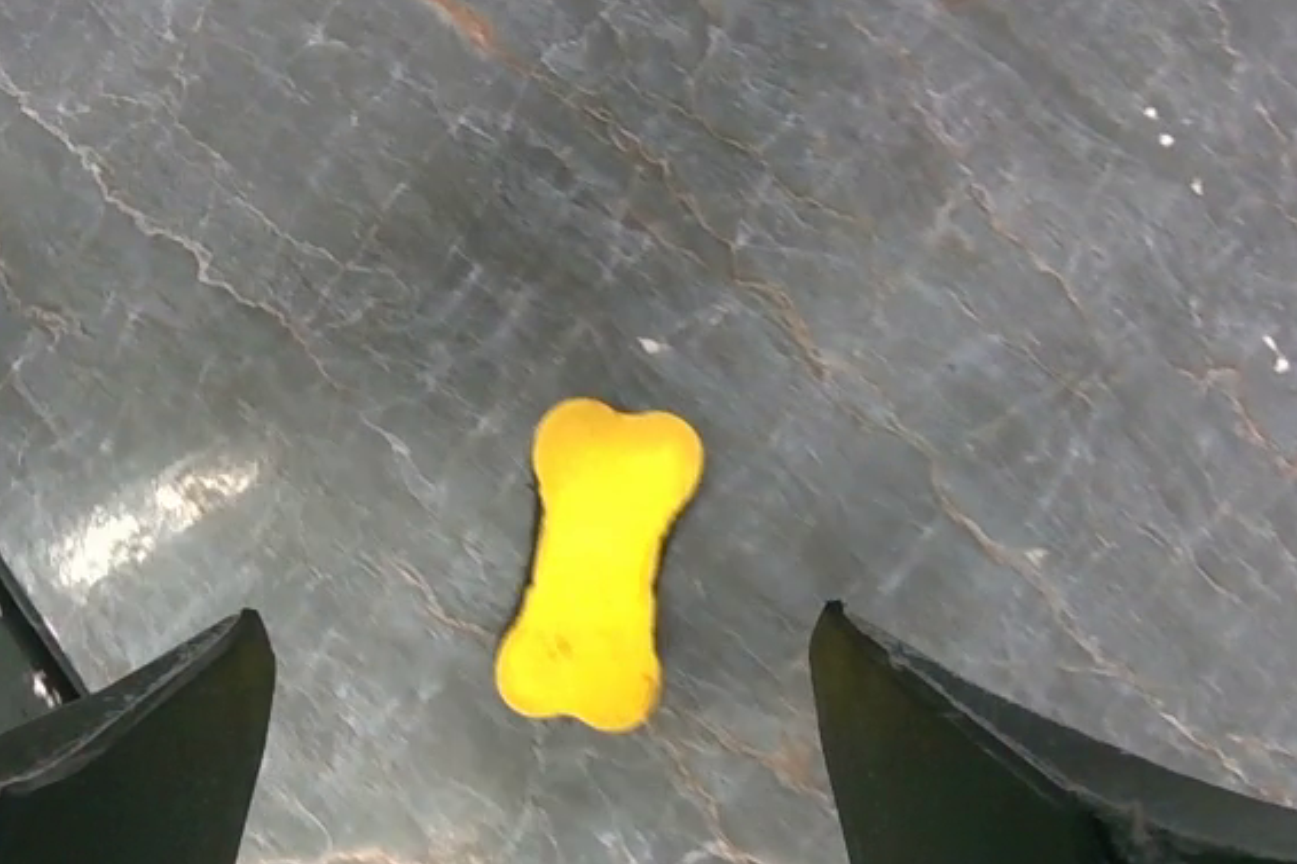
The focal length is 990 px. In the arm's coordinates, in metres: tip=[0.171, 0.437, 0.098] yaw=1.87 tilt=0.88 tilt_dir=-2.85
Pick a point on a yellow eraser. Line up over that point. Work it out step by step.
Yellow eraser: pixel (619, 461)
Going straight down, the gripper lands at: (540, 596)
Gap right in the image ≈ 0.018 m
Gap up in the image ≈ 0.030 m
Image right, in the arm's axes = (cos(yaw), sin(yaw)) = (cos(1.87), sin(1.87)) = (-0.295, 0.956)
Image up, in the arm's axes = (-sin(yaw), cos(yaw)) = (-0.956, -0.295)
Move = gap right × image right + gap up × image up = 0.018 × (-0.295, 0.956) + 0.030 × (-0.956, -0.295) = (-0.034, 0.008) m
Goal = tip + move = (0.171, 0.437) + (-0.034, 0.008) = (0.137, 0.445) m
Distance to move = √((-0.034)² + 0.008²) = 0.035 m
Lined up before moving (within 0.02 m)? 0.035 ≥ 0.02, so no
